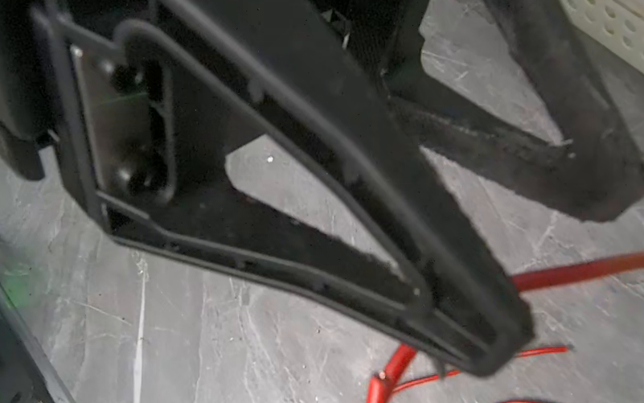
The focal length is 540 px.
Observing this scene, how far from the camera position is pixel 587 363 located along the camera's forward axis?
29.0 centimetres

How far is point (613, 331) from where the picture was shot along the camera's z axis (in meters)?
0.29

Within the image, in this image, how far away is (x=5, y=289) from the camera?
0.48 meters

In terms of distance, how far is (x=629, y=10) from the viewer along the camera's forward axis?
0.30 metres

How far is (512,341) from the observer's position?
0.09 metres

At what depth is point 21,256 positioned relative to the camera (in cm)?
48.4

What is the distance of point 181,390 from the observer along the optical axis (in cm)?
37.6

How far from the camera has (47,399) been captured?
1.361 feet
